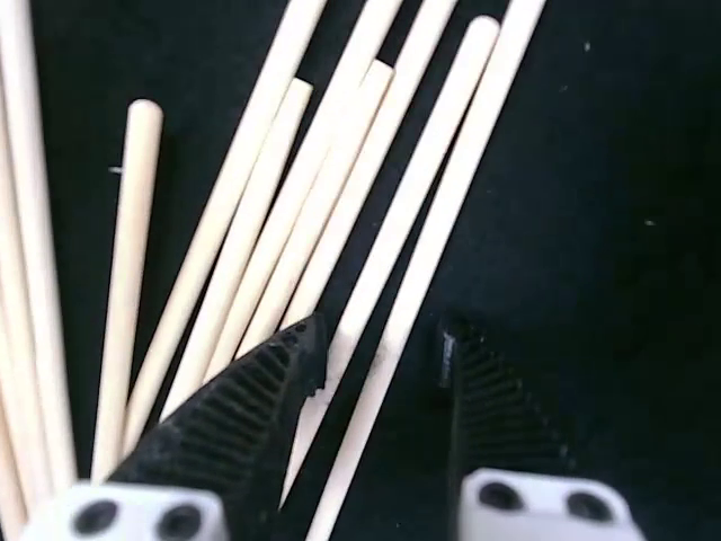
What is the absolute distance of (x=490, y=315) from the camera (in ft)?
0.391

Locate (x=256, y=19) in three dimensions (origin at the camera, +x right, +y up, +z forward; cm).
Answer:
(-1.9, 4.7, 9.9)

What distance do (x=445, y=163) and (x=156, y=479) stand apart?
8.0cm

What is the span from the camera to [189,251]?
11.5 centimetres

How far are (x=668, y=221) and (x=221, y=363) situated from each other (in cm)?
10.6

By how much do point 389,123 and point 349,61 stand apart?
0.014m

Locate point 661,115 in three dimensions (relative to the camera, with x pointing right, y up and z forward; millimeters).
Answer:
(62, 30, 104)

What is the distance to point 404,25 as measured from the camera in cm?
9.9

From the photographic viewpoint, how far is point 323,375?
0.124m

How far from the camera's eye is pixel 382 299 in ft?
0.389

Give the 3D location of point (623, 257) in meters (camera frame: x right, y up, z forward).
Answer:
(0.060, 0.001, 0.114)

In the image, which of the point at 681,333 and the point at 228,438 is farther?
the point at 681,333

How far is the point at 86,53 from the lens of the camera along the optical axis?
4.01 inches

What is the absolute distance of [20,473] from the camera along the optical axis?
0.134m

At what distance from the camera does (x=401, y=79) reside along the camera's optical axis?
10.1 centimetres

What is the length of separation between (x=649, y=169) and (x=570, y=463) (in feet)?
0.206

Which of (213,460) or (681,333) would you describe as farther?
(681,333)

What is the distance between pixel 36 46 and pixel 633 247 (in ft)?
0.430

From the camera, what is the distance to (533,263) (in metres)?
0.115

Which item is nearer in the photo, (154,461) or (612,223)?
(154,461)

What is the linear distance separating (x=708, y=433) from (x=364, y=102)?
0.118m
